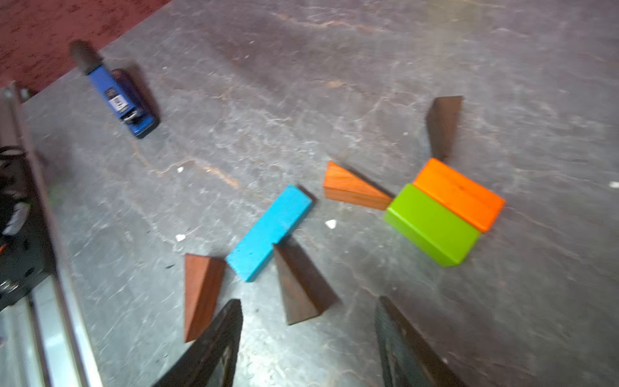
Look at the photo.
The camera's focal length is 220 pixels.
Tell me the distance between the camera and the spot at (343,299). 18.5 centimetres
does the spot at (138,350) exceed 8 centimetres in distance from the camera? yes
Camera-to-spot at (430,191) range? 17.7 centimetres
